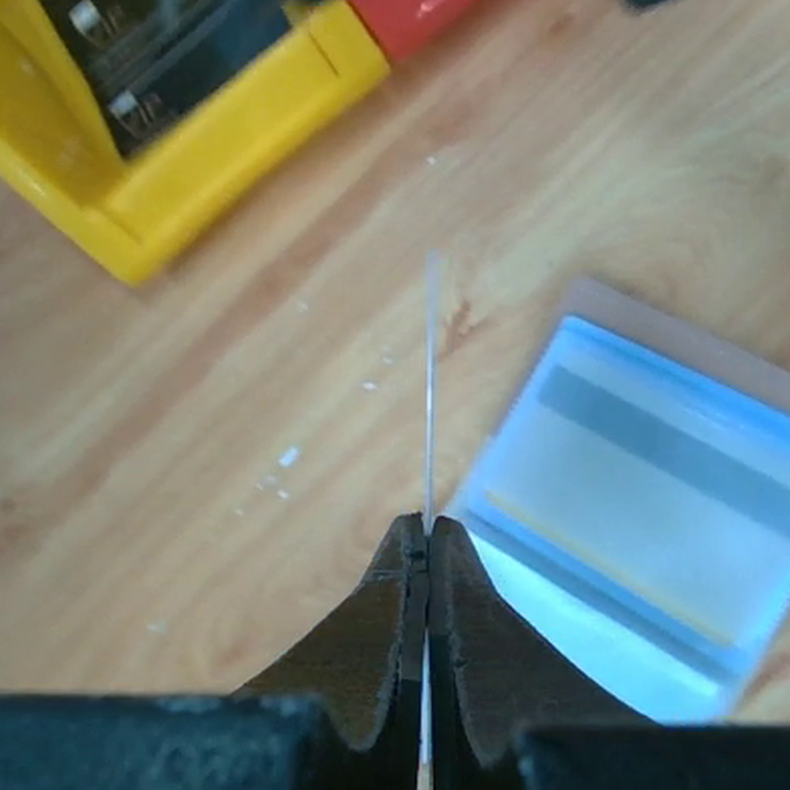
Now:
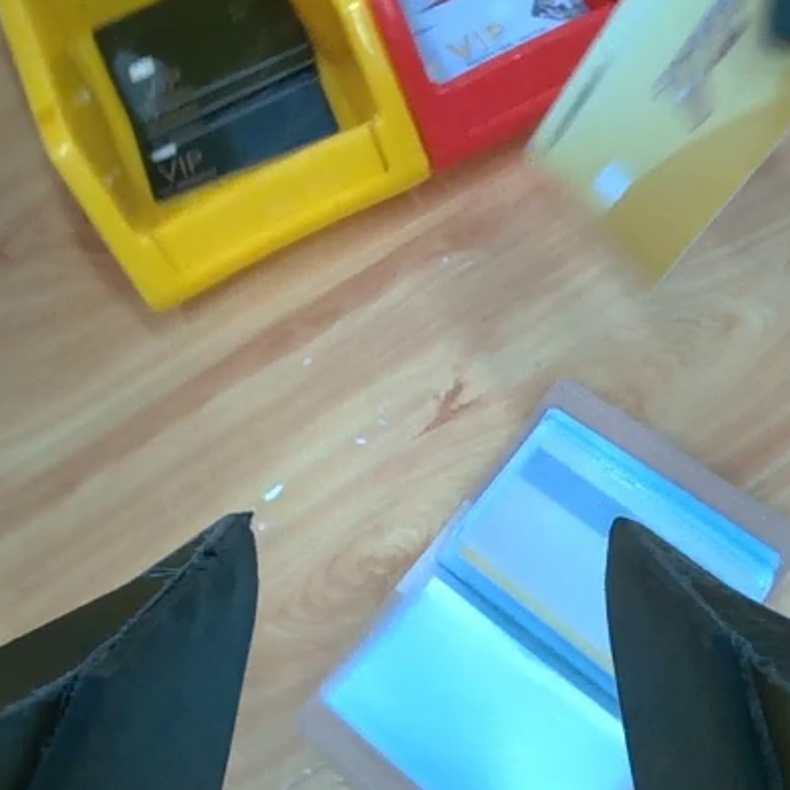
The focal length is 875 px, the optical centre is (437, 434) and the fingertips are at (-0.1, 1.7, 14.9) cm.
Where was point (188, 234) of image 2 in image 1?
[143, 197]
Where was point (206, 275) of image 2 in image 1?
[173, 235]
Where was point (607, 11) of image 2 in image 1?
out of view
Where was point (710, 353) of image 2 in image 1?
[753, 212]
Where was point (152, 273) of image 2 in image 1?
[112, 249]
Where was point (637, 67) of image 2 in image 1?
out of view
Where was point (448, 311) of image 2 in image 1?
[442, 221]
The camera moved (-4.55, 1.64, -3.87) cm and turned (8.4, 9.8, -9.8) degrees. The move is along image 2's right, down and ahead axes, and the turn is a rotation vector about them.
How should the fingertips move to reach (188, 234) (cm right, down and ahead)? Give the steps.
Match in image 1: (143, 197)
Lens distortion: small
Corrected for the turn = (143, 197) rotated by (-8.4, -9.8, 9.8) degrees = (15, 257)
Shift in x = 15 - 188 = -173 px
Pixels from centre = 15 - 437 = -422 px
Depth = (focal length · move right - pixels from centre · move ahead) / shift = (875 · (-4.55) - (-422) · (-3.87)) / (-173) = (-3981.25 - 1633.14) / (-173) = -5614.39 / (-173) = 32.5 cm
Right of the camera = (x - centre x) · depth / focal length = (188 - 437) · 32.5 / 875 = -9.2 cm
Down from the camera = (y - centre y) · depth / focal length = (234 - 434) · 32.5 / 875 = -7.4 cm
From the fingertips = (right, down, depth) - fingertips = (-9.2, -7.4, 32.5) - (-0.1, 1.7, 14.9) = (-9.1, -9.1, 17.6) cm
If I closed now, would that point be between the fingertips? no
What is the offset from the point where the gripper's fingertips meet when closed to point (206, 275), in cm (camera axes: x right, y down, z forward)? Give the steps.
Match in image 1: (173, 235)
Lens distortion: small
Corrected for the turn = (173, 235) rotated by (-8.4, -9.8, 9.8) degrees = (39, 301)
Shift in x = 39 - 206 = -167 px
Pixels from centre = 39 - 437 = -398 px
Depth = (focal length · move right - pixels from centre · move ahead) / shift = (875 · (-4.55) - (-398) · (-3.87)) / (-167) = (-3981.25 - 1540.26) / (-167) = -5521.51 / (-167) = 33.1 cm
Right of the camera = (x - centre x) · depth / focal length = (206 - 437) · 33.1 / 875 = -8.7 cm
Down from the camera = (y - centre y) · depth / focal length = (275 - 434) · 33.1 / 875 = -6.0 cm
From the fingertips = (right, down, depth) - fingertips = (-8.7, -6.0, 33.1) - (-0.1, 1.7, 14.9) = (-8.6, -7.7, 18.2) cm
If I closed now, would that point be between the fingertips? no
